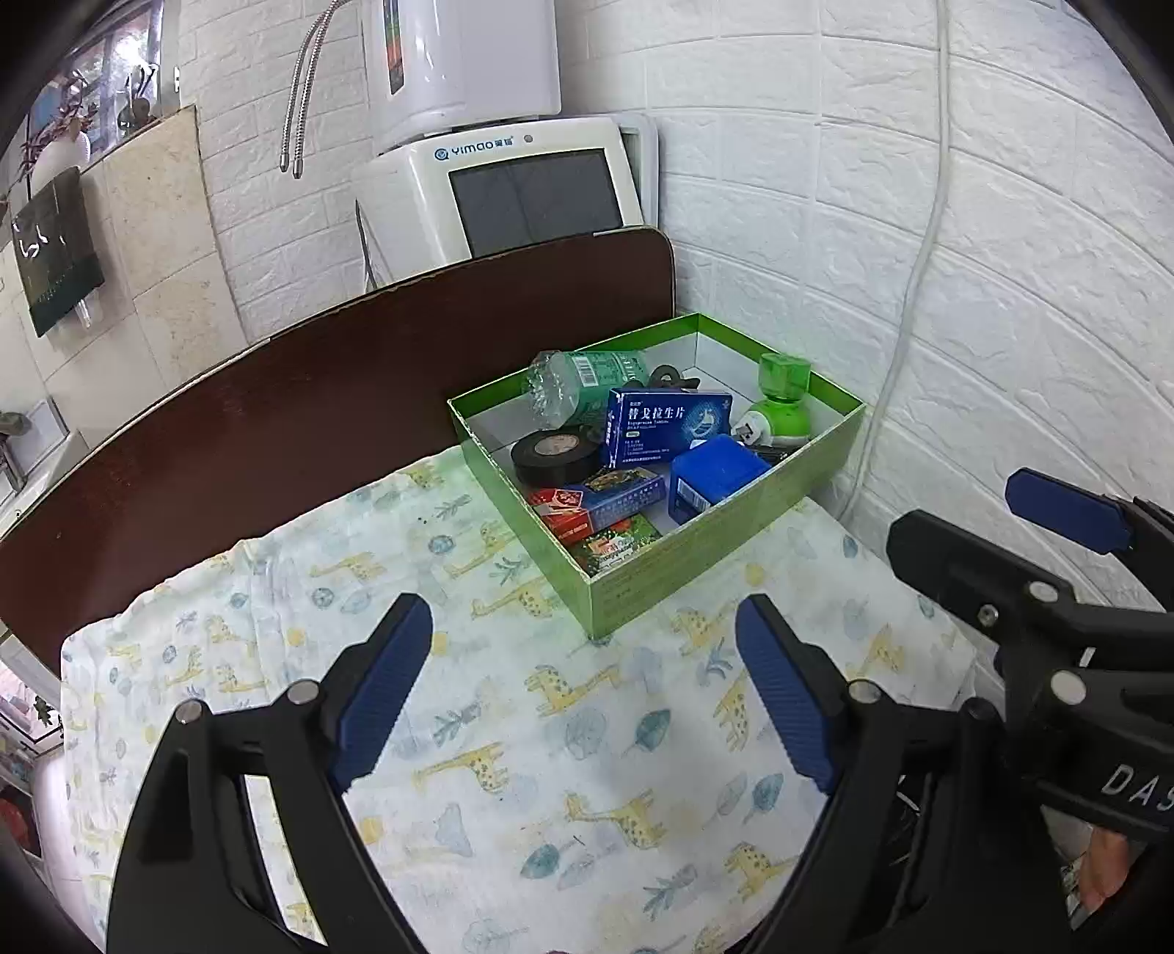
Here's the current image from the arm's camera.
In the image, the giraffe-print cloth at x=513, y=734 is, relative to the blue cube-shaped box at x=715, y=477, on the left.
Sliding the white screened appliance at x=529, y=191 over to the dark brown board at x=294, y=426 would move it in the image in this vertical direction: down.
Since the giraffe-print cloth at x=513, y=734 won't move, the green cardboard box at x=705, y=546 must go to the left in the image to meet it.
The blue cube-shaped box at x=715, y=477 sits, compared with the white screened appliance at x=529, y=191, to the right in the photo.
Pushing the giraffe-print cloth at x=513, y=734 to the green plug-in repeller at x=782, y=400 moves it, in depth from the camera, farther
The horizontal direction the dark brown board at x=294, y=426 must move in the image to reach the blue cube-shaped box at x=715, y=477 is right.
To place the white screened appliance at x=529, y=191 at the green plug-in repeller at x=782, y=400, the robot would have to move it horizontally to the right in the image.
